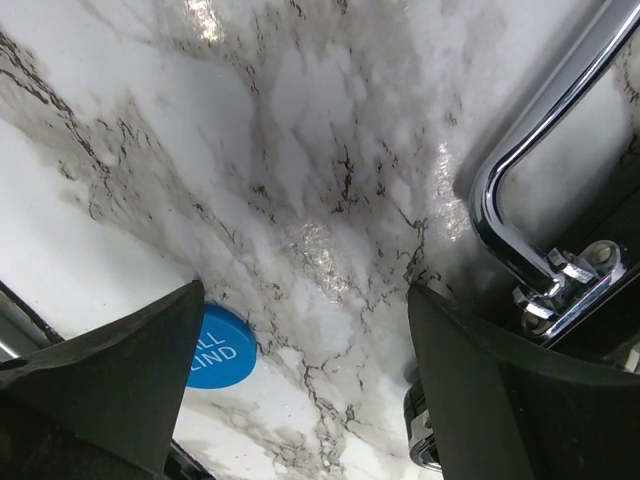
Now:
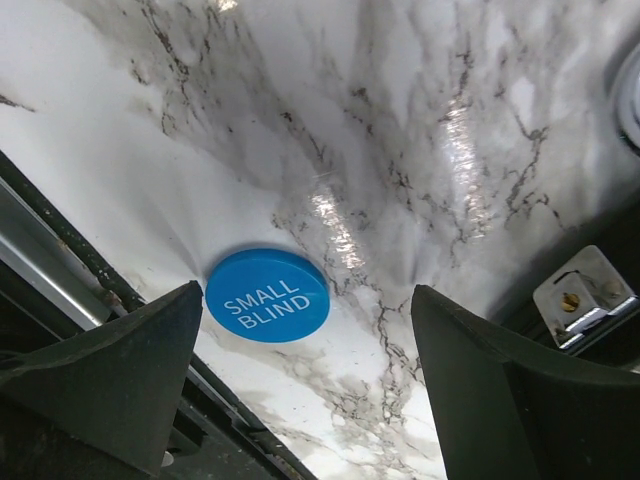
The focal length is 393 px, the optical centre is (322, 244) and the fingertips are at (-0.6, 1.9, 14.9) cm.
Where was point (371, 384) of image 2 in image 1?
[307, 434]
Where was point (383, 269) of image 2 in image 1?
[302, 333]
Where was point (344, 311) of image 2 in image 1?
[272, 369]
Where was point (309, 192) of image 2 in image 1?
[226, 268]
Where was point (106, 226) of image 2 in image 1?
[45, 293]
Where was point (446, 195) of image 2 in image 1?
[349, 271]
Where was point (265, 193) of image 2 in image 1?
[186, 268]
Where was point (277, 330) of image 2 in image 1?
[207, 377]
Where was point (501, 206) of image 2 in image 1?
[399, 281]
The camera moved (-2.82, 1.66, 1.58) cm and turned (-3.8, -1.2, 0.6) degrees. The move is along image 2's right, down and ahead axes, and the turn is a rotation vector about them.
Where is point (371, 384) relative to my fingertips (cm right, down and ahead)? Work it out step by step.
In image 1: (307, 434)
Lens distortion: small
Without the rotation = (307, 434) rotated by (3.8, 1.2, -0.6) degrees = (317, 403)
Disparity in x = 317 - 371 = -54 px
Pixels from centre = 317 - 322 = -5 px
Depth = (focal length * move right - pixels from centre * move ahead) / disparity = (393 * (-2.82) - (-5) * 1.58) / (-54) = (-1108.26 - (-7.9)) / (-54) = -1100.36 / (-54) = 20.4 cm
Right of the camera = (x - centre x) * depth / focal length = (371 - 322) * 20.4 / 393 = 2.5 cm
Down from the camera = (y - centre y) * depth / focal length = (384 - 244) * 20.4 / 393 = 7.3 cm
From the fingertips = (right, down, depth) - fingertips = (2.5, 7.3, 20.4) - (-0.6, 1.9, 14.9) = (3.1, 5.4, 5.5) cm
Between the fingers? no
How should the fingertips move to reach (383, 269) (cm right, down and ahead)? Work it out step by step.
In image 1: (302, 333)
Lens distortion: small
Without the rotation = (302, 333) rotated by (3.8, 1.2, -0.6) degrees = (311, 306)
Disparity in x = 311 - 383 = -72 px
Pixels from centre = 311 - 322 = -11 px
Depth = (focal length * move right - pixels from centre * move ahead) / disparity = (393 * (-2.82) - (-11) * 1.58) / (-72) = (-1108.26 - (-17.38)) / (-72) = -1090.88 / (-72) = 15.2 cm
Right of the camera = (x - centre x) * depth / focal length = (383 - 322) * 15.2 / 393 = 2.4 cm
Down from the camera = (y - centre y) * depth / focal length = (269 - 244) * 15.2 / 393 = 1.0 cm
From the fingertips = (right, down, depth) - fingertips = (2.4, 1.0, 15.2) - (-0.6, 1.9, 14.9) = (3.0, -0.9, 0.3) cm
Between the fingers? maybe
